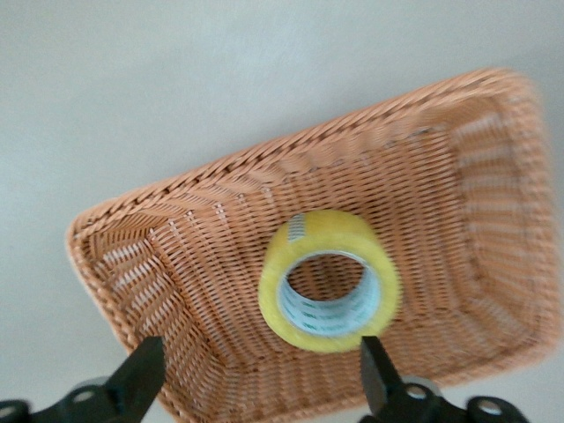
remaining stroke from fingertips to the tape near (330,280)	0.159 m
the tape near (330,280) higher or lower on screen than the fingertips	Higher
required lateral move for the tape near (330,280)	Right
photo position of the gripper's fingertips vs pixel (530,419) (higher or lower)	Higher
